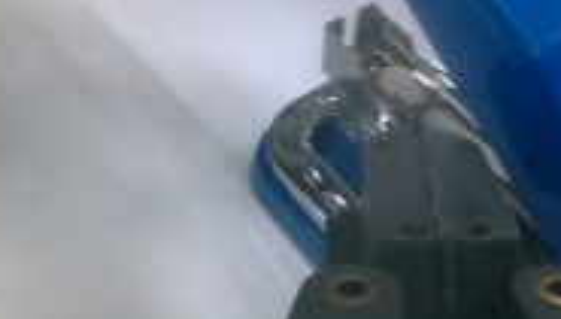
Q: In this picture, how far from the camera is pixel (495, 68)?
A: 0.077 meters.
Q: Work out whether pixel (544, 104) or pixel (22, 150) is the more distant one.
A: Pixel (22, 150).
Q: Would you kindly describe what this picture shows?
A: A dark gripper is positioned over a shiny metal and blue object on a pale surface, with a larger blue object along the right side.
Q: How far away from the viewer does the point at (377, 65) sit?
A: 0.135 meters.
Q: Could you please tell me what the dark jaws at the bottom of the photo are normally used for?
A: Gripping and holding objects
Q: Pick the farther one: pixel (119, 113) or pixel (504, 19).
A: Pixel (119, 113).
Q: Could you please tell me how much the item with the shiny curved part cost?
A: I'm sorry, but I can't tell its price from the photo.
